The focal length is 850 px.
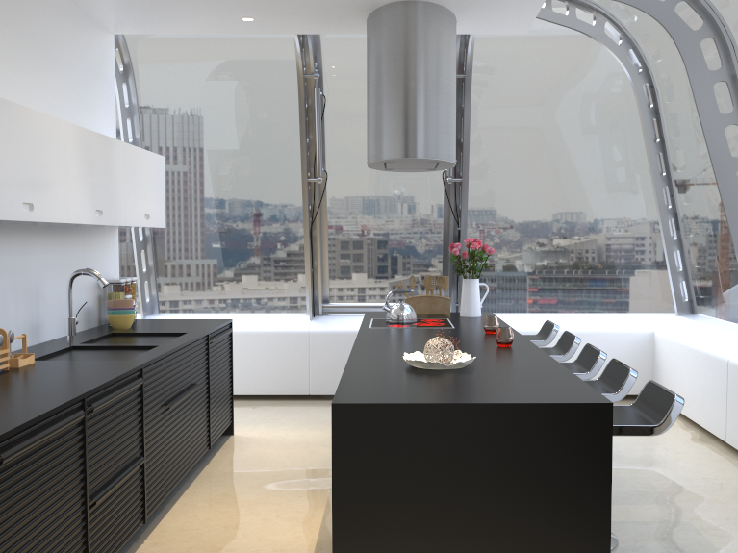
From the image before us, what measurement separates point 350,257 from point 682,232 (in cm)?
302

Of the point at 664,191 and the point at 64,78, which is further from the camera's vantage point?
the point at 664,191

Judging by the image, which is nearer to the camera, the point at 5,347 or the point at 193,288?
the point at 5,347

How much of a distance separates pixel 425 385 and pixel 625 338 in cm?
456

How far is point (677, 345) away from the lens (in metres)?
6.79

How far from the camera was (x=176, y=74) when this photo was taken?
24.2 feet

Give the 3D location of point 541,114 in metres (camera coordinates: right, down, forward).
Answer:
(1.50, -1.41, 7.42)

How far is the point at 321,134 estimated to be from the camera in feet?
24.6

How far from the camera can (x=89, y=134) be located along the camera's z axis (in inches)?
185

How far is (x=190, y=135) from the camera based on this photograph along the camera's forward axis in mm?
7569

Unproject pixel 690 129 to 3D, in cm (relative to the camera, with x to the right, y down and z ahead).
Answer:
(255, -117, 672)

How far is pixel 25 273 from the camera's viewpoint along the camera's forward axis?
4688 mm

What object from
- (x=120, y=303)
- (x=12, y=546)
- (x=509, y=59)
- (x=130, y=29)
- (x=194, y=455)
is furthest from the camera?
(x=509, y=59)

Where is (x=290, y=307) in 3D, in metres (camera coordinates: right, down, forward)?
(-0.74, 0.29, 8.07)

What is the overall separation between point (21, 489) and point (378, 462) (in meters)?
1.18

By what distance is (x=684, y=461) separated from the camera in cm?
545

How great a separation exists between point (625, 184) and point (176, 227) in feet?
13.4

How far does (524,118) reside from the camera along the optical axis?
24.4ft

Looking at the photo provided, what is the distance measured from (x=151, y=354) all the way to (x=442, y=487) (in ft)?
6.34

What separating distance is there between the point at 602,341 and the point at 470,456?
15.7 ft

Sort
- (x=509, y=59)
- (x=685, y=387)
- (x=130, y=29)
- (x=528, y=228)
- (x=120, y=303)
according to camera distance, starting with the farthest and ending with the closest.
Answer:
(x=528, y=228) → (x=509, y=59) → (x=685, y=387) → (x=130, y=29) → (x=120, y=303)

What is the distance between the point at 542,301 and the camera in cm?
797

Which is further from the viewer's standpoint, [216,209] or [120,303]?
[216,209]
